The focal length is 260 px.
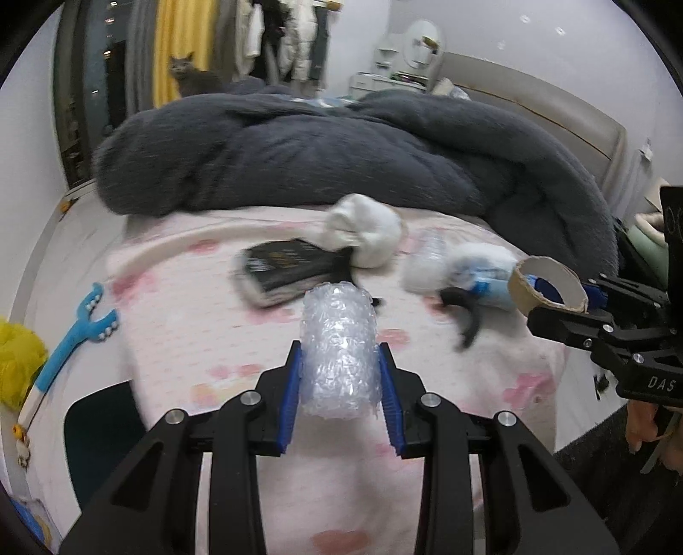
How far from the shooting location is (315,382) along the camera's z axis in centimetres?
9.1

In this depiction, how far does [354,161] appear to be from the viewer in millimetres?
291

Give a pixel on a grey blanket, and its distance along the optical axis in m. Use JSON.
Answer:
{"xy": [342, 158], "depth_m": 0.289}

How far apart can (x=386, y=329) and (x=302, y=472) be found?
0.107 meters

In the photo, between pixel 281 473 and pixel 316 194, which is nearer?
pixel 281 473

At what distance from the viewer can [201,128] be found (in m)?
0.221

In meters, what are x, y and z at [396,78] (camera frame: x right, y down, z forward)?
(0.511, -1.826, 1.785)

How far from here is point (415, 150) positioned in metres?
0.332

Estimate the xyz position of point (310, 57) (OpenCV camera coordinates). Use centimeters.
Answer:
(-22.1, -171.6, 144.5)

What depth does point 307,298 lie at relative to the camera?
12.9 cm

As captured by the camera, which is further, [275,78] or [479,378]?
[275,78]

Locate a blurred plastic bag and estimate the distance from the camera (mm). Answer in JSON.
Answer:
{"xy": [429, 261], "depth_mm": 203}

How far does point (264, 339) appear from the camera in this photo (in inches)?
6.30

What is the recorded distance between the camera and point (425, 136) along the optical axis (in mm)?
374

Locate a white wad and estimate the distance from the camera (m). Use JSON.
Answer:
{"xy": [365, 233], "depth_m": 0.210}

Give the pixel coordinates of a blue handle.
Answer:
[73,342]

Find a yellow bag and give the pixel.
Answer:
(19, 363)

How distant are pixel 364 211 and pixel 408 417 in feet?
0.565

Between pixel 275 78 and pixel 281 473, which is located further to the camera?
pixel 275 78

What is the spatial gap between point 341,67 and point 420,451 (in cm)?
270.5

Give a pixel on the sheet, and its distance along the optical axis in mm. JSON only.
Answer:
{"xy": [179, 325], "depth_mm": 163}

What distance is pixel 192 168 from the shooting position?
24.0 cm

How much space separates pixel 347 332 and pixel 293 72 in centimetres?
225.7
